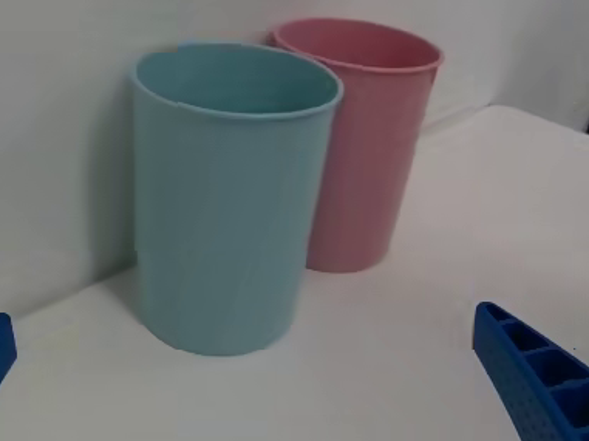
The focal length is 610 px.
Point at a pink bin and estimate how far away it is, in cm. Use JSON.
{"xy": [387, 84], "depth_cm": 53.4}
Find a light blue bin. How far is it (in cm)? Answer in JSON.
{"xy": [229, 167], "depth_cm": 42.0}
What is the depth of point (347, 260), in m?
0.620
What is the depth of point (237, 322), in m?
0.496
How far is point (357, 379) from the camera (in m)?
0.506
